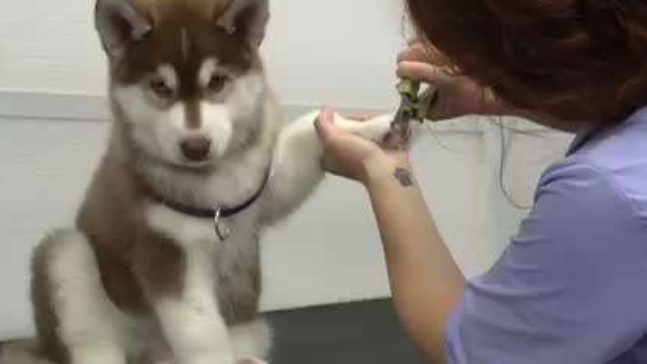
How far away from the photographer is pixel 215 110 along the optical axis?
3.04ft

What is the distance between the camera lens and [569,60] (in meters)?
0.66

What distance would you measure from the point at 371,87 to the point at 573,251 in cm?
106

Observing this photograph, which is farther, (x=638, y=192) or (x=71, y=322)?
(x=71, y=322)

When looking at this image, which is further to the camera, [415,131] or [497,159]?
[497,159]

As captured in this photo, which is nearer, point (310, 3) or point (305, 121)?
point (305, 121)

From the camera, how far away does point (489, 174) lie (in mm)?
1846

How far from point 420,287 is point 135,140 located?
37 cm

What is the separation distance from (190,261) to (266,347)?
207 millimetres

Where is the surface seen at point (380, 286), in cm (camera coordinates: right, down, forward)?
(11, 21, 175)

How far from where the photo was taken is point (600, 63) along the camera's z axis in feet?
2.18

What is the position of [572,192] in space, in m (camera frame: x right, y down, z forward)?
(0.18, 0.01, 0.64)

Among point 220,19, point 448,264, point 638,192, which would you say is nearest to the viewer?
point 638,192

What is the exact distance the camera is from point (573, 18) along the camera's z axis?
0.64 m

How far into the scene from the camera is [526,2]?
63 cm

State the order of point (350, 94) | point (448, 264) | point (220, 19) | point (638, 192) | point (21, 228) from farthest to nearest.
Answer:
point (350, 94) > point (21, 228) > point (220, 19) > point (448, 264) > point (638, 192)

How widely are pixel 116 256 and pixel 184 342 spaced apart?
13cm

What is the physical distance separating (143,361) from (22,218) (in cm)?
45

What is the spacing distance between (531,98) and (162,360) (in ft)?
1.88

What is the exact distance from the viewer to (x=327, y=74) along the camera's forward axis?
5.29 ft

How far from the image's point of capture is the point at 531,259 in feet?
2.19

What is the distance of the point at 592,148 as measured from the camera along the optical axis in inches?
26.4

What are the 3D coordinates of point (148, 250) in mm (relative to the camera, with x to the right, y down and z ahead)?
(-189, 74, 946)
